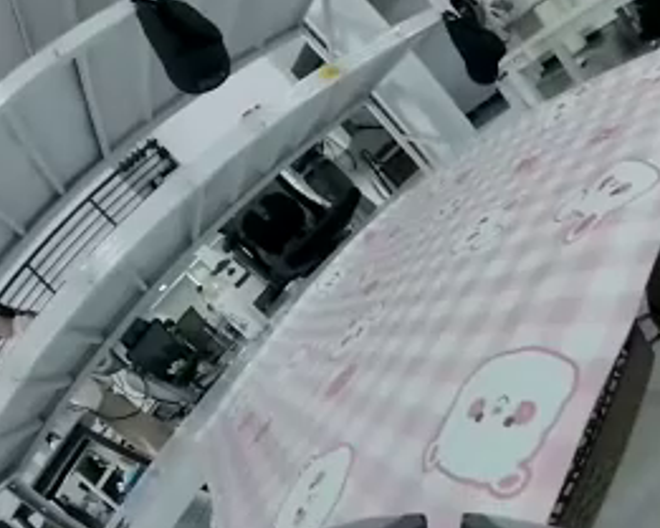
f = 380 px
How far apart, point to point, are the tablecloth located at (491, 304) and the point at (264, 18)? (in cm) Reply in plain English.
Answer: The distance from the tablecloth located at (491, 304) to the point at (264, 18) is 147.5 cm.
Let me know the depth of the point at (107, 253). (in cm) Reply in plain English.
Answer: The depth of the point at (107, 253) is 70.1 cm.
Along the viewing direction, how far away is the point at (494, 440)? (in cm) Reply in plain English.
Answer: Looking through the camera, the point at (494, 440) is about 14.1 cm away.
Is the tablecloth located at (491, 304) less than 10 cm from the camera?
Answer: No.
Please report the distance between the lens and the point at (213, 79). (in cm) Reply in plain English.
Answer: The point at (213, 79) has a depth from the camera of 81.0 cm.
closer one? the point at (264, 18) / the point at (269, 448)
Reply in plain English.
Answer: Between the point at (269, 448) and the point at (264, 18), the nearer to the camera turns out to be the point at (269, 448).
how far away is the point at (142, 51) from the camera in this shot
(in cm) Reply in plain English.
Answer: Along the camera's viewing axis, the point at (142, 51) is 99.9 cm out.
How far back from the lens is the point at (517, 168)? (in cm) Reply in plain English.
Answer: From the lens, the point at (517, 168) is about 44.1 cm away.
